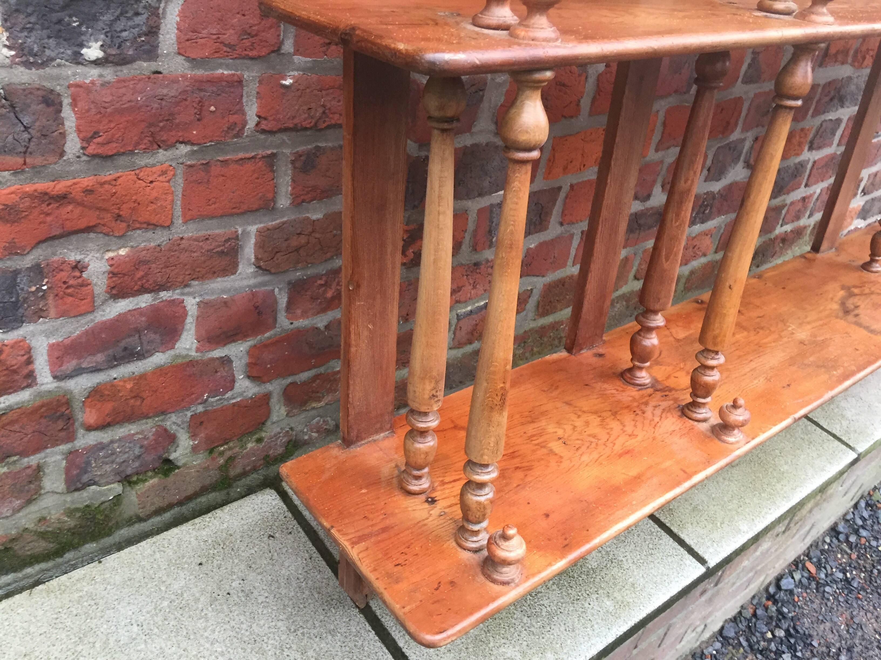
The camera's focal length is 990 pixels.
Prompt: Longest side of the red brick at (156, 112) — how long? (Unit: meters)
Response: Approximately 0.192 m

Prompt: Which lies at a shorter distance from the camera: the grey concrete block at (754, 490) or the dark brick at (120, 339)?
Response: The dark brick

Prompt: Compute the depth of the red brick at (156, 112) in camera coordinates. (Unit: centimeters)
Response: Approximately 114.9 cm

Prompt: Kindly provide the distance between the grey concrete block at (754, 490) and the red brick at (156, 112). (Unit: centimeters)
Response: Approximately 111.4 cm

